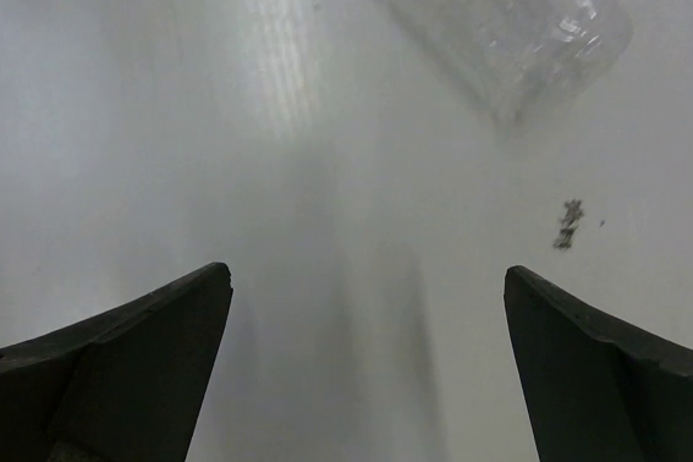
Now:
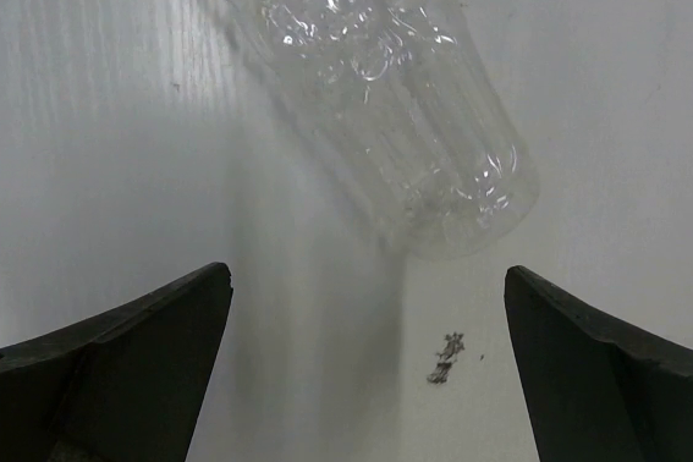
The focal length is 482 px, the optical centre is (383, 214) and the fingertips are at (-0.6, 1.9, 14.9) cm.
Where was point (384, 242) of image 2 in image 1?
[497, 119]
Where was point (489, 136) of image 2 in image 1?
out of view
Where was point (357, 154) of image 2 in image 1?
[468, 41]
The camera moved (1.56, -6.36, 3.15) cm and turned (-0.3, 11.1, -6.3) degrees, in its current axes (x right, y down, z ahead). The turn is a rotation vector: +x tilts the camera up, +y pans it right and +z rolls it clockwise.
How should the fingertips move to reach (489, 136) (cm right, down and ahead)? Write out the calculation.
Match in image 1: out of view, so can't triangulate
Estimated depth ≈ 23.5 cm
Right of the camera = (x - centre x) · depth / focal length = (489 - 383) · 23.5 / 482 = 5.2 cm
Down from the camera = (y - centre y) · depth / focal length = (136 - 214) · 23.5 / 482 = -3.8 cm
Offset = (right, down, depth) - fingertips = (5.2, -3.8, 23.5) - (-0.6, 1.9, 14.9) = (5.8, -5.7, 8.6) cm
Would the fingertips close on that exact spot? no
